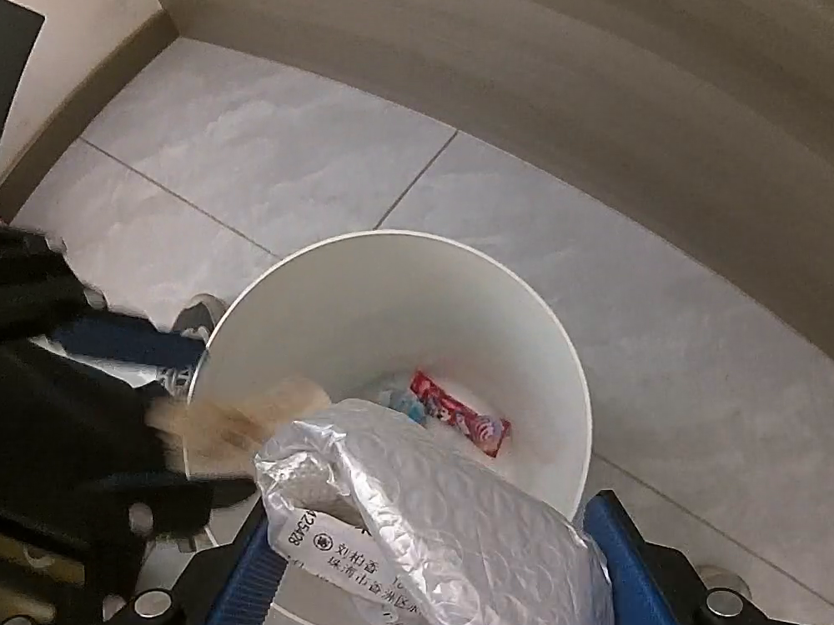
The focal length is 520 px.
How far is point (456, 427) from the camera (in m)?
0.523
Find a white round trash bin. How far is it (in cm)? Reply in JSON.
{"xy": [354, 310], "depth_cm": 39.2}
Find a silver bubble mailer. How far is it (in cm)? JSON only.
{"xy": [456, 562], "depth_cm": 7.9}
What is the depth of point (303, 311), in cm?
35.6
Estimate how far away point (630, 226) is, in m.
0.599
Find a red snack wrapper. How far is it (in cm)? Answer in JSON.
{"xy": [488, 431], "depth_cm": 50.7}
